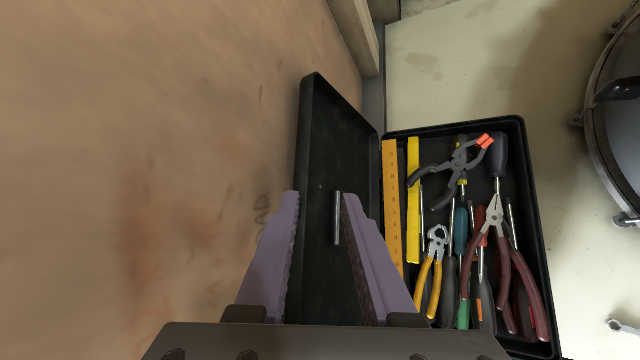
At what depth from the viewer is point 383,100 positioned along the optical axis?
0.529 m

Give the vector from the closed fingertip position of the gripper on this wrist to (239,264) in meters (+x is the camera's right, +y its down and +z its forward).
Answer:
(-0.063, 0.050, 0.013)

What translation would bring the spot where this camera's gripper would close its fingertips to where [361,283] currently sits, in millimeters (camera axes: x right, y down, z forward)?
(16, 25, -76)

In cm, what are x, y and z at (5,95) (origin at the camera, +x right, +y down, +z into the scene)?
(-11.5, -3.1, 8.4)

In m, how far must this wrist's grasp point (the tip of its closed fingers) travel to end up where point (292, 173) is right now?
0.097

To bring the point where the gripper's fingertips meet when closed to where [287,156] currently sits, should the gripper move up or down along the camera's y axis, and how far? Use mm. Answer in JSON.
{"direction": "up", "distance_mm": 42}

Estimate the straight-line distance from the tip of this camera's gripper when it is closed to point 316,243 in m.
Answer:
0.110

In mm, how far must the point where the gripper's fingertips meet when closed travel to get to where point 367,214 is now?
238

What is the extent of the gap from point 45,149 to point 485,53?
2.094 ft

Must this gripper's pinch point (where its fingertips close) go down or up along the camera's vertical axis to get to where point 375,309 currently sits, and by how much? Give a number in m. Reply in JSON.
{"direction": "down", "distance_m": 0.026}

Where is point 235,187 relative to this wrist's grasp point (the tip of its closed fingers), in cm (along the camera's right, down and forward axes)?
(-6.6, -1.0, 1.3)

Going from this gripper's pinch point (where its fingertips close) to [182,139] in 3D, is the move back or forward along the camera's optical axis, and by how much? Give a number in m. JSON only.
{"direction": "back", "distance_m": 0.024}

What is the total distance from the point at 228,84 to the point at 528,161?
38.5cm

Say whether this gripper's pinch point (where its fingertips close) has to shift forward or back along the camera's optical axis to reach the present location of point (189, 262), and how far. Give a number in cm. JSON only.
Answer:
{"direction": "back", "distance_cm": 2.4}

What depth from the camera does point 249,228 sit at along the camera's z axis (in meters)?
0.192

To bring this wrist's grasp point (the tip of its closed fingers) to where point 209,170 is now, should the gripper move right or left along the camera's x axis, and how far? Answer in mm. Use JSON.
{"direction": "left", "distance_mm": 77}

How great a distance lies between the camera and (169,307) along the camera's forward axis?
0.430 ft

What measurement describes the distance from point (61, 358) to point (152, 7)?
0.575 feet

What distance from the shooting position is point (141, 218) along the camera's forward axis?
0.121 metres

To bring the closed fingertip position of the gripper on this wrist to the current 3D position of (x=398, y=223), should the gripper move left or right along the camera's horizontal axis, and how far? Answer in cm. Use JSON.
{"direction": "right", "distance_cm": 12.4}
